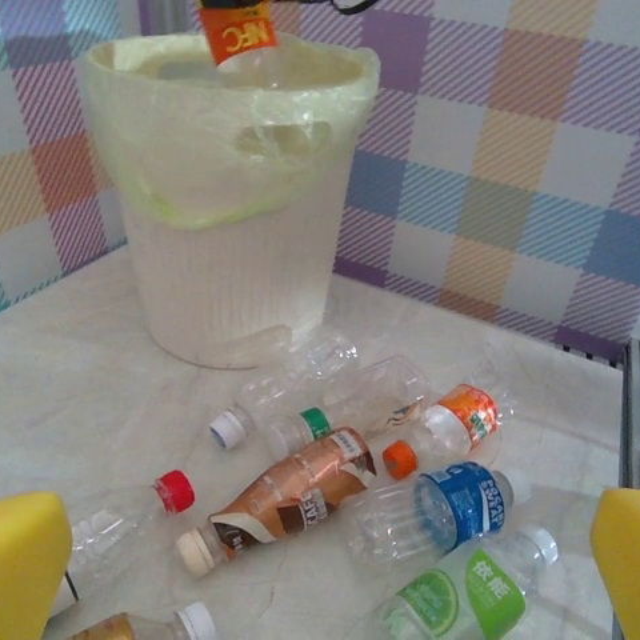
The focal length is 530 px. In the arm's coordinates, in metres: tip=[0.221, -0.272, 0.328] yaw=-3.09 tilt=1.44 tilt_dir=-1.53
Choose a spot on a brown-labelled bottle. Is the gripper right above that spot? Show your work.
Brown-labelled bottle: at (294, 496)
Going straight down, the gripper lands: below the image
Error right in the image ≈ -0.005 m
Error up in the image ≈ 0.200 m
Image right, in the arm's axes = (cos(yaw), sin(yaw)) = (cos(-3.09), sin(-3.09)) = (-0.999, -0.052)
Image up, in the arm's axes = (-sin(yaw), cos(yaw)) = (0.052, -0.999)
Move = error right · image right + error up · image up = -0.005 · (-0.999, -0.052) + 0.200 · (0.052, -0.999) = (0.015, -0.200) m
New position = tip + move = (0.221, -0.272) + (0.015, -0.200) = (0.236, -0.472) m
Length of the move = √(0.015² + (-0.200)²) = 0.201 m
Lined up (within 0.02 m)? 0.201 ≥ 0.02, so no
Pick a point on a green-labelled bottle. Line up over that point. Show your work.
Green-labelled bottle: at (467, 607)
Going straight down, the gripper lands: below the image
Error right in the image ≈ 0.110 m
Error up in the image ≈ 0.118 m
Image right, in the arm's axes = (cos(yaw), sin(yaw)) = (cos(-3.09), sin(-3.09)) = (-0.999, -0.052)
Image up, in the arm's axes = (-sin(yaw), cos(yaw)) = (0.052, -0.999)
Move = error right · image right + error up · image up = 0.110 · (-0.999, -0.052) + 0.118 · (0.052, -0.999) = (-0.104, -0.124) m
New position = tip + move = (0.221, -0.272) + (-0.104, -0.124) = (0.117, -0.396) m
Length of the move = √((-0.104)² + (-0.124)²) = 0.162 m
Already lined up (within 0.02 m)? 0.162 ≥ 0.02, so no
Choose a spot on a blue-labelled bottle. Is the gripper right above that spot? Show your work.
Blue-labelled bottle: at (454, 500)
Going straight down, the gripper lands: below the image
Error right in the image ≈ 0.116 m
Error up in the image ≈ 0.196 m
Image right, in the arm's axes = (cos(yaw), sin(yaw)) = (cos(-3.09), sin(-3.09)) = (-0.999, -0.052)
Image up, in the arm's axes = (-sin(yaw), cos(yaw)) = (0.052, -0.999)
Move = error right · image right + error up · image up = 0.116 · (-0.999, -0.052) + 0.196 · (0.052, -0.999) = (-0.106, -0.202) m
New position = tip + move = (0.221, -0.272) + (-0.106, -0.202) = (0.115, -0.474) m
Length of the move = √((-0.106)² + (-0.202)²) = 0.228 m
Lined up (within 0.02 m)? 0.228 ≥ 0.02, so no
